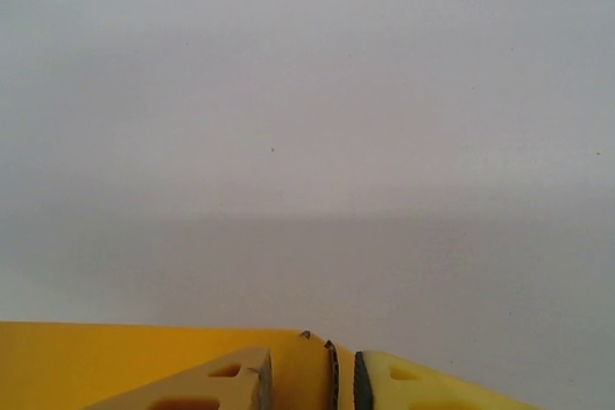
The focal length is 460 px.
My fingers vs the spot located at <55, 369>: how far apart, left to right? 76 mm left
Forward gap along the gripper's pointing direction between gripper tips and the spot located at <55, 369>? 29 mm
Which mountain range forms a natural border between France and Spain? The Pyrenees
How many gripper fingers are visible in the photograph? Two fingers
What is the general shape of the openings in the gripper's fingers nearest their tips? Roughly triangular
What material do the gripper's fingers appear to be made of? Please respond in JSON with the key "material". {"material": "plastic"}
